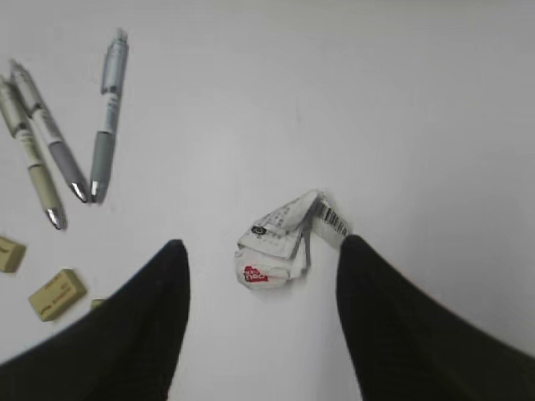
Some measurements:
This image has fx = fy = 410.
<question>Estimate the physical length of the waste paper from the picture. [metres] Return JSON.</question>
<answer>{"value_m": 0.077}</answer>
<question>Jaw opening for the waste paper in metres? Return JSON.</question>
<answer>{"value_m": 0.047}</answer>
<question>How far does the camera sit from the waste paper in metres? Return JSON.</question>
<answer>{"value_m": 0.266}</answer>
